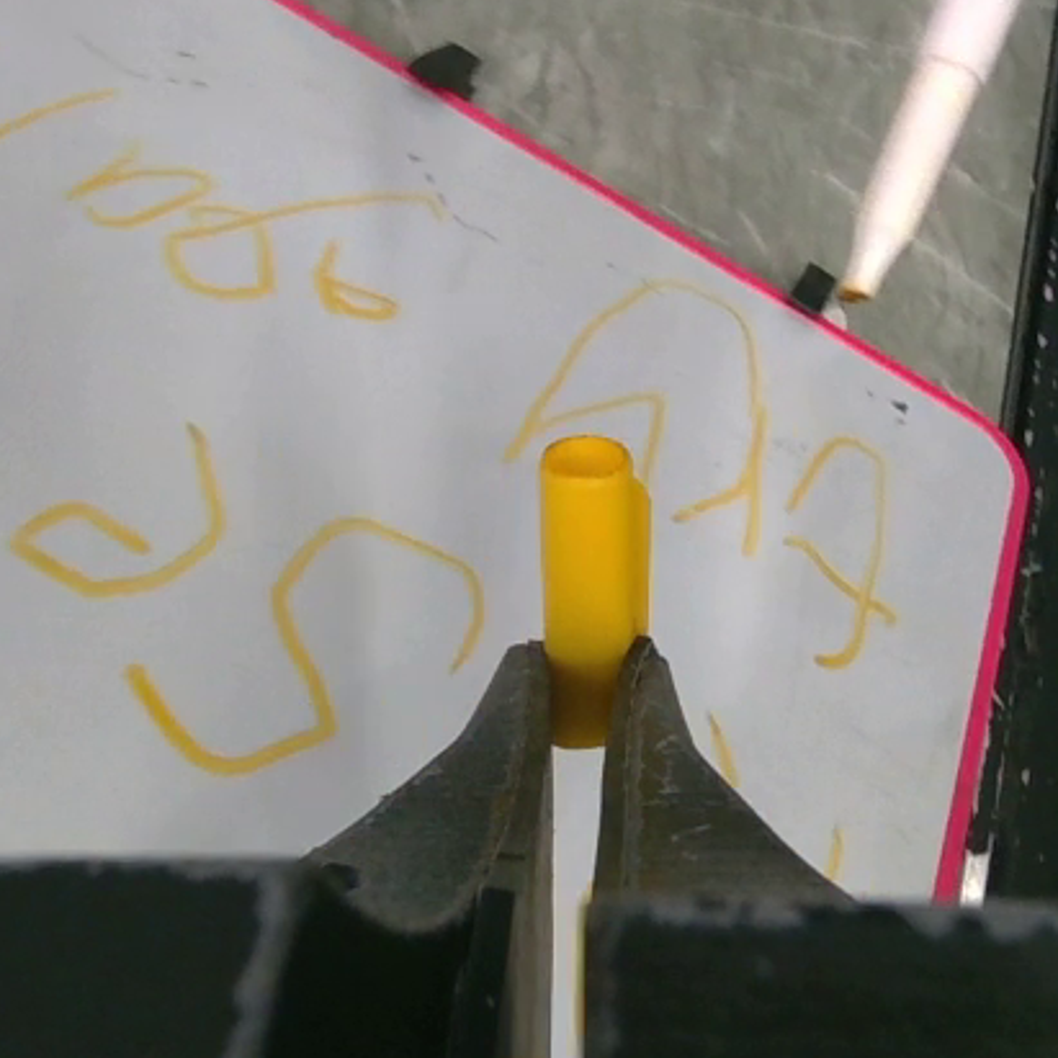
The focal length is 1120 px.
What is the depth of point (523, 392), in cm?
32.0
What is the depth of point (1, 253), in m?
0.277
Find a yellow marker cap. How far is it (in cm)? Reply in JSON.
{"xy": [590, 490], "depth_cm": 12.6}
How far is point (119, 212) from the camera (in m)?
0.299
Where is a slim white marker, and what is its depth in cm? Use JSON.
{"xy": [948, 65], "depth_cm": 13.4}
